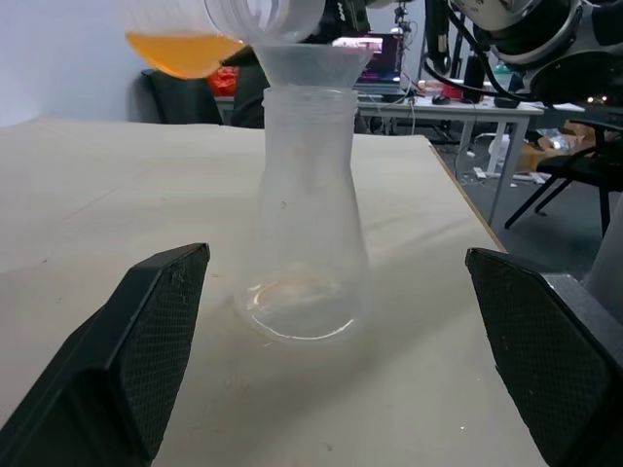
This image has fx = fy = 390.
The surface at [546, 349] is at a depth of 7 cm.
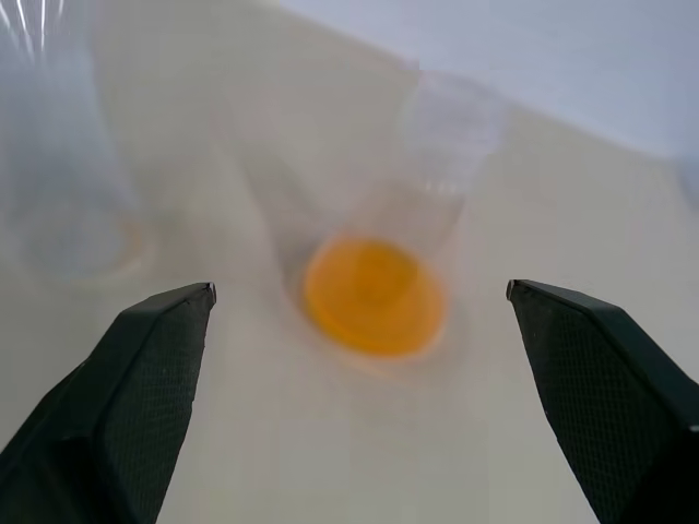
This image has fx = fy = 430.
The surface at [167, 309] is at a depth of 8 cm.
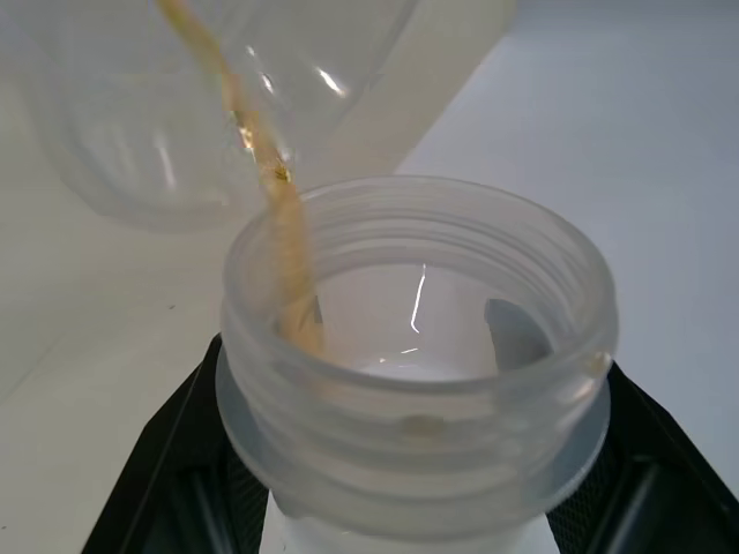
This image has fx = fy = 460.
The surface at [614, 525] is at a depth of 6 cm.
